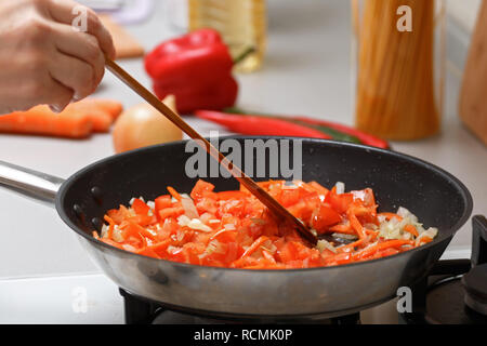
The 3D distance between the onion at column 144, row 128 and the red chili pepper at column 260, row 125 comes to 13cm.
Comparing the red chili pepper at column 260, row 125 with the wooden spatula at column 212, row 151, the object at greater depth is the red chili pepper.
